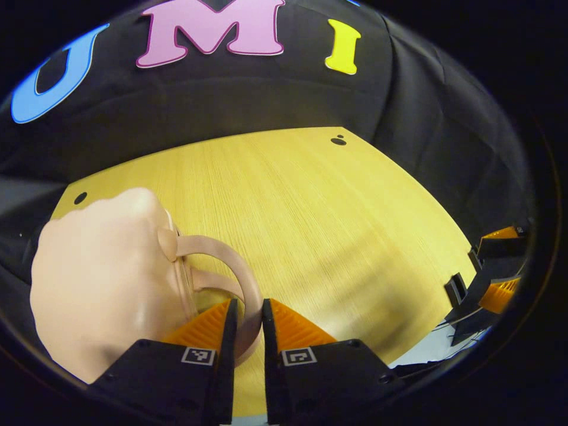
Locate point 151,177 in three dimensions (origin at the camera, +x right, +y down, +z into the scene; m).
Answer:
(-0.335, -0.107, 0.397)

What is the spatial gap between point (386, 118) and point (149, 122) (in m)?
0.965

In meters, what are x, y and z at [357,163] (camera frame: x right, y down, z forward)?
(0.222, -0.166, 0.528)

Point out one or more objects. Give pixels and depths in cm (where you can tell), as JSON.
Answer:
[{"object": "handle", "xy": [233, 267]}, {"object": "table", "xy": [323, 207], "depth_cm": 38.3}, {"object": "suitcase", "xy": [104, 284]}]

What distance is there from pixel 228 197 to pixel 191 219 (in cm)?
9.0

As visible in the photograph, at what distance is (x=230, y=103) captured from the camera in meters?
0.444

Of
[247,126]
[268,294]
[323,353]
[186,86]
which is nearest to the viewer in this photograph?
[323,353]

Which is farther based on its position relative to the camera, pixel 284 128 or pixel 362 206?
pixel 284 128

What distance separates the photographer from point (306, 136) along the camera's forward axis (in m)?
0.608

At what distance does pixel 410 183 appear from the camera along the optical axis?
50.3 centimetres

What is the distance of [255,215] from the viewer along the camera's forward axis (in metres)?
0.350

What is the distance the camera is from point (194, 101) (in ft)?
1.261

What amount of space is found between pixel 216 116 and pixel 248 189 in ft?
0.949

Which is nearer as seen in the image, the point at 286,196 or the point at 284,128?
the point at 286,196

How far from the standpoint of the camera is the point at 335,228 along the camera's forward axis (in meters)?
0.348

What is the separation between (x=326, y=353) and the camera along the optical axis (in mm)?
65

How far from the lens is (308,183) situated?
433 millimetres

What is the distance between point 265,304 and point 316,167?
0.419 meters
